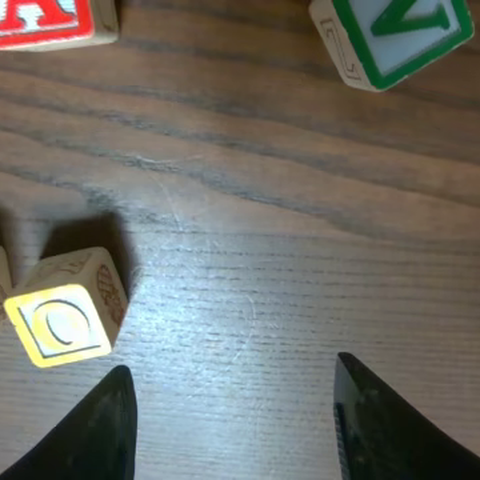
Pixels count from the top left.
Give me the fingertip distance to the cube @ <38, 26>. 0.104 meters
